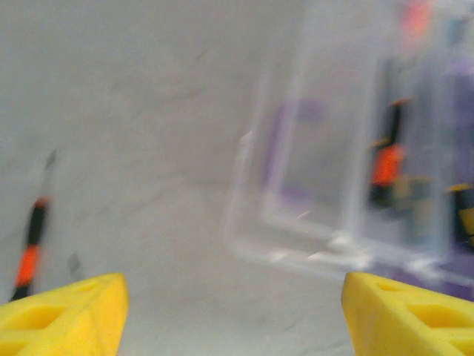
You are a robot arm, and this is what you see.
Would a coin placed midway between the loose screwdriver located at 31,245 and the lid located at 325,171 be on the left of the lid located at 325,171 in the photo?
yes
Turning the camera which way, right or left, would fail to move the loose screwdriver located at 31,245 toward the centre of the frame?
right
